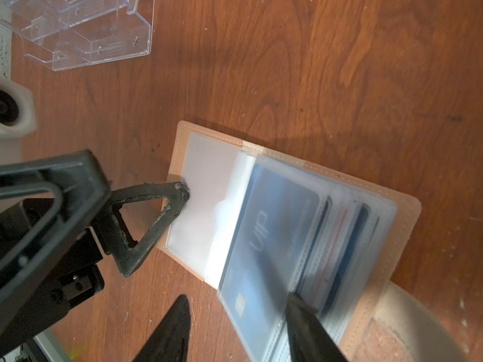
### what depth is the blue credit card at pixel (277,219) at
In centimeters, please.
11 cm

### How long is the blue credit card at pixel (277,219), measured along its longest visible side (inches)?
4 in

